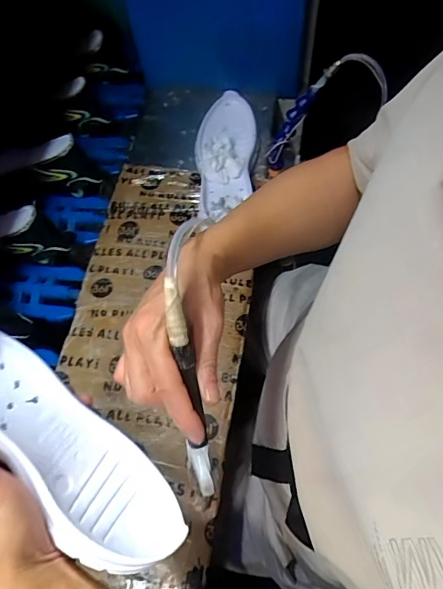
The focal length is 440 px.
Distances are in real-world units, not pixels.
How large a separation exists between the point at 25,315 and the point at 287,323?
39.3 cm

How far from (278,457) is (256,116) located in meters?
0.574

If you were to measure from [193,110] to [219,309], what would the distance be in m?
0.554

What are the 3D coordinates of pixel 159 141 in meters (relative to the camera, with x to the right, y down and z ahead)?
(-0.110, -0.272, 0.779)

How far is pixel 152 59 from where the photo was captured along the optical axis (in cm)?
67.8

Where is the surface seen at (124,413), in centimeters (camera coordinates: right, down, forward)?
(-12.5, 15.3, 56.6)

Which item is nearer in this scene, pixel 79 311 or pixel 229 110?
pixel 79 311

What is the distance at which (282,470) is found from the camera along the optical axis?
0.435m

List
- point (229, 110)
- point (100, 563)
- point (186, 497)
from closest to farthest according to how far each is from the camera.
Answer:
1. point (100, 563)
2. point (186, 497)
3. point (229, 110)

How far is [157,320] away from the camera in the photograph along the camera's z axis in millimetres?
319

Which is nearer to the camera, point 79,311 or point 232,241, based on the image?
point 232,241

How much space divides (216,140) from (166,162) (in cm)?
9.4

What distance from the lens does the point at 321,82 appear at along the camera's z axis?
59.9 cm

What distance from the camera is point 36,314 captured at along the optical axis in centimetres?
67.8

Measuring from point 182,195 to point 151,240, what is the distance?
0.096m

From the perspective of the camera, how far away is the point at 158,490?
346 millimetres

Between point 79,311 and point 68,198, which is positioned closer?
point 79,311

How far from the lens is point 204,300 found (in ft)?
1.107

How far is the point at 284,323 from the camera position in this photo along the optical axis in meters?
0.676

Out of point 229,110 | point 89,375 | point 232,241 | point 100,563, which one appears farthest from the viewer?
point 229,110

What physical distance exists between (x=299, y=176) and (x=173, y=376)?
0.766 ft

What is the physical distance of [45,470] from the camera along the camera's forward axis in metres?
0.330

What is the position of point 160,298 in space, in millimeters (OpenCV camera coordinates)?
(-46, 3, 332)
